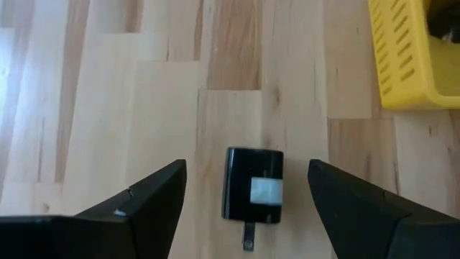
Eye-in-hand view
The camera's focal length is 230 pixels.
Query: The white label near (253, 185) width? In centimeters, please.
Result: 1.9 centimeters.
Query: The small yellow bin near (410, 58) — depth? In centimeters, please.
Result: 11.3 centimeters.
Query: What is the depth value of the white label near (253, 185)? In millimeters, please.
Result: 130 millimeters.
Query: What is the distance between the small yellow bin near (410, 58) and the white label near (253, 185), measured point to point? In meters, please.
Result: 0.102 meters.
